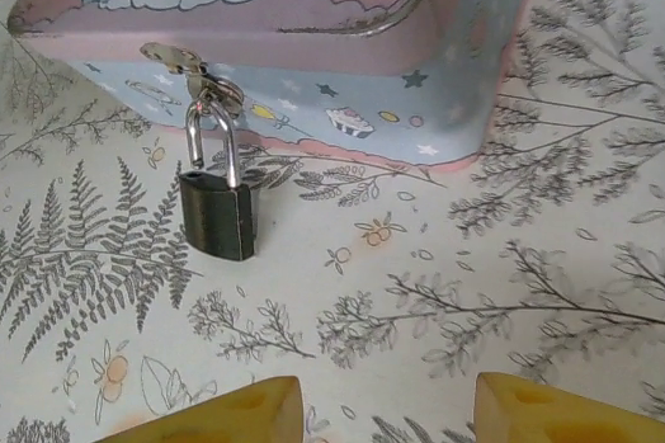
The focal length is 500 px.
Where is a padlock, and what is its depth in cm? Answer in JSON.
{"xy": [217, 204], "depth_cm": 17.9}
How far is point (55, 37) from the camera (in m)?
0.168
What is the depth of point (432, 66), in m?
0.127
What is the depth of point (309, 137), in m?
0.188
